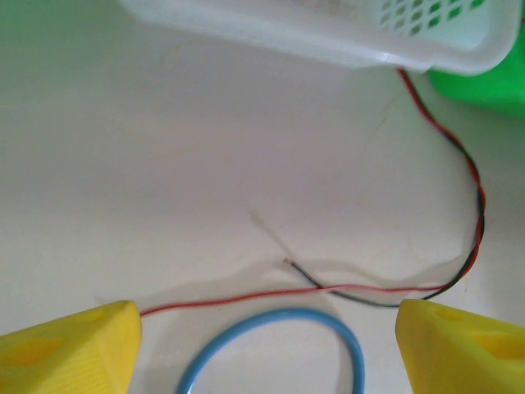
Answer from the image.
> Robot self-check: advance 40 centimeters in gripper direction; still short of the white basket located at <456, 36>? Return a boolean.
False
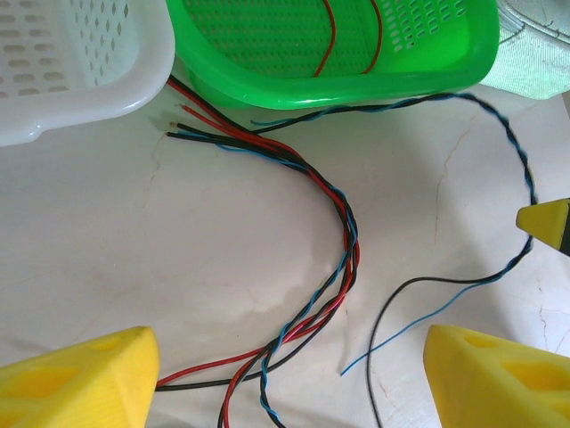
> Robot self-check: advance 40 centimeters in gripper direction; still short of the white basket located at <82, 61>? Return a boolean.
False
